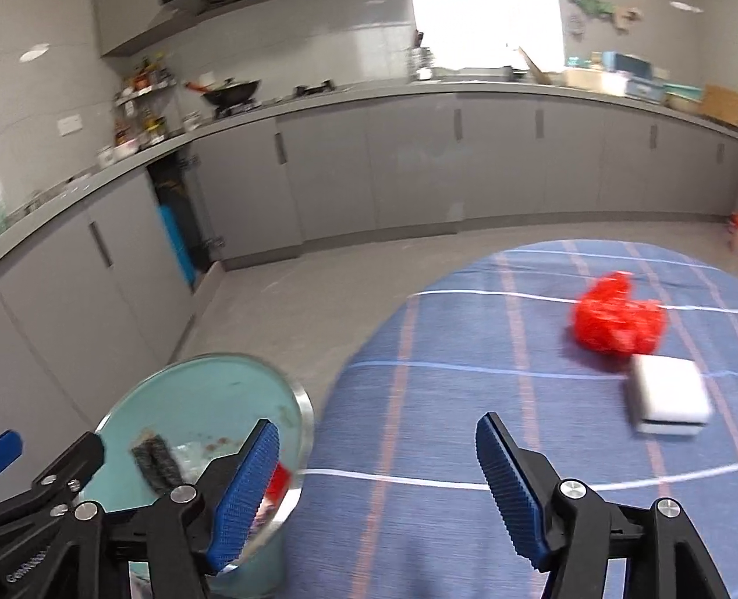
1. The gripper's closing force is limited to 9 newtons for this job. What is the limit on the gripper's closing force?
9 newtons
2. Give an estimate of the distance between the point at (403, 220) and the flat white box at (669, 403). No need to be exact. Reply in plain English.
Looks like 1.7 metres.
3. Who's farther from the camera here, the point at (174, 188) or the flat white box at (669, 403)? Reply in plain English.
The point at (174, 188) is farther.
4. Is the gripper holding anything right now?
No, its jaws are open and nothing is between them.
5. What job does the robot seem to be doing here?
It looks like it may be clearing rubbish off the table into the bin beside it.
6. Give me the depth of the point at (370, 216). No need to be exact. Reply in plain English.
Somewhere near 1.7 metres.
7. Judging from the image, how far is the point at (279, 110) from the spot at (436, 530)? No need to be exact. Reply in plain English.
That's roughly 1.6 metres.
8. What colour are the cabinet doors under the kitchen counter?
The cabinet doors are grey.
